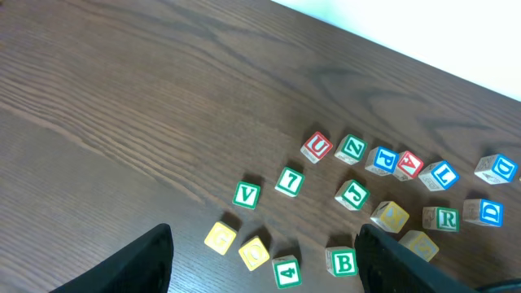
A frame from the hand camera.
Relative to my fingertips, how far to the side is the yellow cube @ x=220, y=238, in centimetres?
5 cm to the left

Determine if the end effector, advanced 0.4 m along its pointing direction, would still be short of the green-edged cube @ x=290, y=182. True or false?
False

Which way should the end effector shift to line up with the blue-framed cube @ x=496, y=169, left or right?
Right

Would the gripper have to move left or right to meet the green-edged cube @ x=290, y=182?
Right

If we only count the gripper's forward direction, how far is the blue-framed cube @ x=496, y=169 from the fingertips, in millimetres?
242 mm

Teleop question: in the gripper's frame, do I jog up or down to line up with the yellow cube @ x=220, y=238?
Down

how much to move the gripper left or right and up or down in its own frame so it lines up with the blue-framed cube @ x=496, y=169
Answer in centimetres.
33 cm to the right, 12 cm down

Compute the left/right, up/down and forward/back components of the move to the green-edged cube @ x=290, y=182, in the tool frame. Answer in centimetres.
4 cm to the right, 12 cm down, 22 cm forward

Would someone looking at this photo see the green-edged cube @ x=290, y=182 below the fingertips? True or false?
False

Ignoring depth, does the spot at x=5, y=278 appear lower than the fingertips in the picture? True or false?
True

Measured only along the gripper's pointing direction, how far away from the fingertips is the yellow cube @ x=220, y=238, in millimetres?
175 mm

